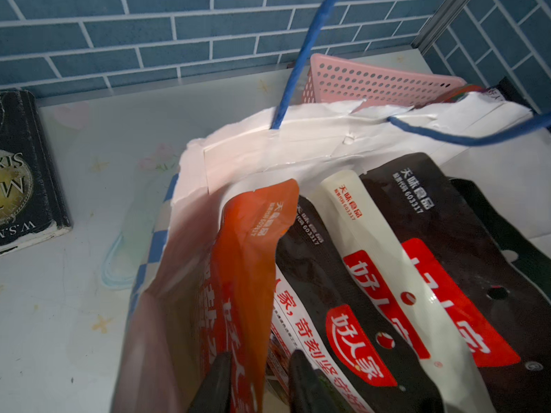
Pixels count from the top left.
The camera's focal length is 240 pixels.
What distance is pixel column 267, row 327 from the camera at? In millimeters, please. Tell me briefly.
From where the picture was taken, pixel column 267, row 327 is about 92 mm away.

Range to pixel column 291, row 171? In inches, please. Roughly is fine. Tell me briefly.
The distance from the camera to pixel column 291, row 171 is 7 in.

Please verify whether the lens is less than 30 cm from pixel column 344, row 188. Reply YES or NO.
YES.

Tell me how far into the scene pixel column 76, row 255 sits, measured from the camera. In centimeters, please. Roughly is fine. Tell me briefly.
Pixel column 76, row 255 appears at a camera distance of 30 cm.

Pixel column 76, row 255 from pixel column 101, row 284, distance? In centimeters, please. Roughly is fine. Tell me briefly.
distance from pixel column 76, row 255 to pixel column 101, row 284 is roughly 5 cm

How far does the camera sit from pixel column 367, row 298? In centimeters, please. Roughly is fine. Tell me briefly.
The depth of pixel column 367, row 298 is 15 cm.

